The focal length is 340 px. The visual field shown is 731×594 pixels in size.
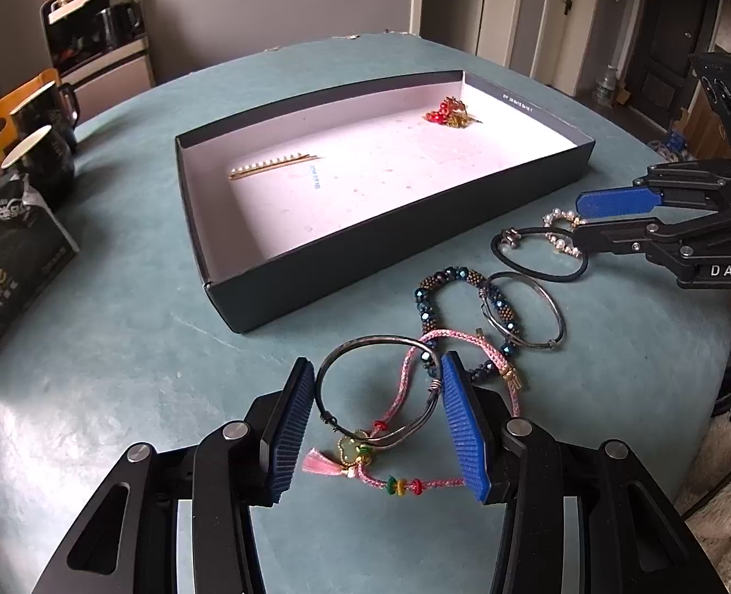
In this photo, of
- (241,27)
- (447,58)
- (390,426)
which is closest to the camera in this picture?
(390,426)

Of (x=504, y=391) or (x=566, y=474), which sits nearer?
(x=566, y=474)

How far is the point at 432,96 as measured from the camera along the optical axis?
0.302 m

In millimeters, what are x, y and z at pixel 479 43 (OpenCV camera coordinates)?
(833, -1868, 1895)

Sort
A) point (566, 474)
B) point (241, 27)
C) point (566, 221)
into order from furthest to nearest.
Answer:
point (241, 27)
point (566, 221)
point (566, 474)

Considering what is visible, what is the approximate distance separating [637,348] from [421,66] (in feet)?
1.514

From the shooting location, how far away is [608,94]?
2328 mm

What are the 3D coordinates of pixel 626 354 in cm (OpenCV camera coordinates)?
(14.4, 3.4, 14.7)

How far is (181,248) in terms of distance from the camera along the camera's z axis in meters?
0.196

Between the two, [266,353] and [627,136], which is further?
[627,136]

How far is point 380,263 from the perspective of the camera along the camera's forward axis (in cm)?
17.7

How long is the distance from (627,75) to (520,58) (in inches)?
77.84

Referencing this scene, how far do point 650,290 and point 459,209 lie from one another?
0.149 m

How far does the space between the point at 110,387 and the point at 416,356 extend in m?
0.160

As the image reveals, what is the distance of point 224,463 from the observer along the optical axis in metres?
0.065

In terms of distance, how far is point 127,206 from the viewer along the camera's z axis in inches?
8.92

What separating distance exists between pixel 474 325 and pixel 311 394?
0.088m

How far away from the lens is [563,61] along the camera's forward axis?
2274mm

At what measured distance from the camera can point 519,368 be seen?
5.80 inches

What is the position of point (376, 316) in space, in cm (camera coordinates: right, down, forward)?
(0.5, 0.9, 16.6)

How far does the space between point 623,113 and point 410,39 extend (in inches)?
133.95

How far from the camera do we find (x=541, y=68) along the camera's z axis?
2.261 m

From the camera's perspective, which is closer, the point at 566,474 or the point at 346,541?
the point at 566,474
